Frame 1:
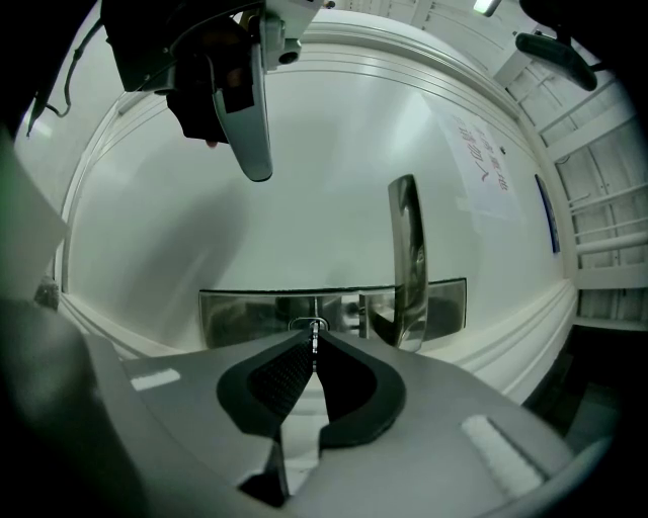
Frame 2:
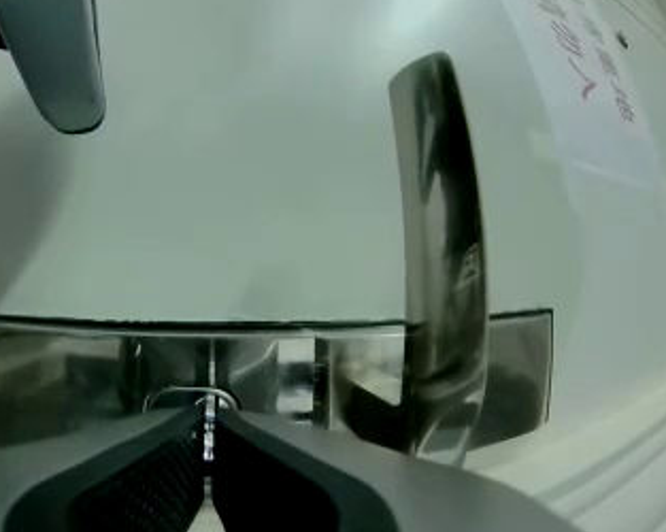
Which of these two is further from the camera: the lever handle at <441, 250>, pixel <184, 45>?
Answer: Pixel <184, 45>.
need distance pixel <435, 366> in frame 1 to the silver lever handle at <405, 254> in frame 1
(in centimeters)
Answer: 7.0 centimetres.
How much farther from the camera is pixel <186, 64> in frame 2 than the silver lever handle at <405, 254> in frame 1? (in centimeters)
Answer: 4.3 centimetres.
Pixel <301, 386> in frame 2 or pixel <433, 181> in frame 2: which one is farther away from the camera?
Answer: Pixel <301, 386> in frame 2.
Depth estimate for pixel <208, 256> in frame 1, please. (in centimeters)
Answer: 15.6 centimetres.
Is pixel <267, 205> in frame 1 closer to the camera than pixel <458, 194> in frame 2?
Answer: No.
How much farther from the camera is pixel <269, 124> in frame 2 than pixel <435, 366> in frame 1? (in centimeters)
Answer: 9.7 centimetres.
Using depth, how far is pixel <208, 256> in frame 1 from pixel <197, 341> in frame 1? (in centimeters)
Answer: 10.6 centimetres.
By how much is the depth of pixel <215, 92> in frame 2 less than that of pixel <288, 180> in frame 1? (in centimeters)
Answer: 2.5 centimetres.
